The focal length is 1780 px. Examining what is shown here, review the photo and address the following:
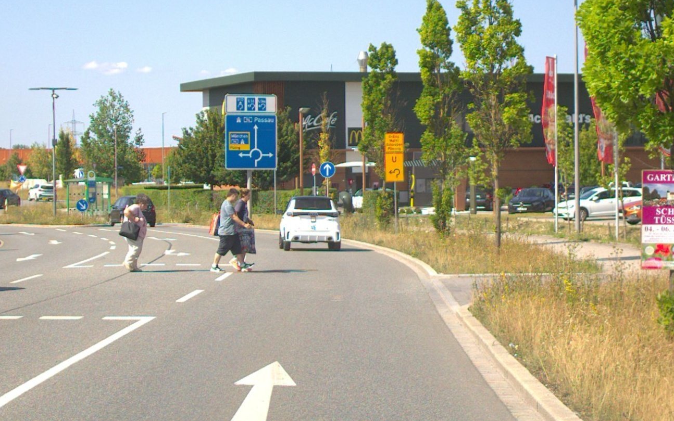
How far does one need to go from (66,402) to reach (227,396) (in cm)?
120

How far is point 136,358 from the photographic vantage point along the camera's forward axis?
52.8 feet

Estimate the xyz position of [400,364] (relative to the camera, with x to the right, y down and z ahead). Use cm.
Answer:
(56, 137, 1592)

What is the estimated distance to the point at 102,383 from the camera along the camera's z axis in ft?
46.3

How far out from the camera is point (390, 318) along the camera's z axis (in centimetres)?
2171

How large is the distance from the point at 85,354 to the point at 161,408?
166 inches

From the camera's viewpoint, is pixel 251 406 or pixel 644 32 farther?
pixel 644 32

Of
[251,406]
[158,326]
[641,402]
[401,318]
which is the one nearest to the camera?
[641,402]

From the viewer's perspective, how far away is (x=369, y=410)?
12.5 metres

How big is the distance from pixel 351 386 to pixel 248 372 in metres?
1.07

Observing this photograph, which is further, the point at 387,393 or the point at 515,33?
the point at 515,33

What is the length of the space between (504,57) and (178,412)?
24.6 meters

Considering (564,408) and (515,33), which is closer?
(564,408)

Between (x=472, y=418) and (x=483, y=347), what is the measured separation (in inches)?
229

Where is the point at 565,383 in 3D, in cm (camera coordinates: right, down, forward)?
(171, 128, 1336)

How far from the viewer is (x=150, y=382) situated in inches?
558

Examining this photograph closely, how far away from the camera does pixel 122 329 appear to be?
19.4 metres

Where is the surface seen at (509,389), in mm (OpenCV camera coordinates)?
(1345, 1388, 13967)

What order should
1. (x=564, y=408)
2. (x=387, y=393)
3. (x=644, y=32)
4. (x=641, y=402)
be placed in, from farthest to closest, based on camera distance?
(x=644, y=32)
(x=387, y=393)
(x=564, y=408)
(x=641, y=402)

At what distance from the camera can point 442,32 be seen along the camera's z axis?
47.1 metres

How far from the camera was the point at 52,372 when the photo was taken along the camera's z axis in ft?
49.2

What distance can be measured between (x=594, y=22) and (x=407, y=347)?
3.93 m

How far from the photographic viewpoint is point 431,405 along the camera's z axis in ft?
42.2
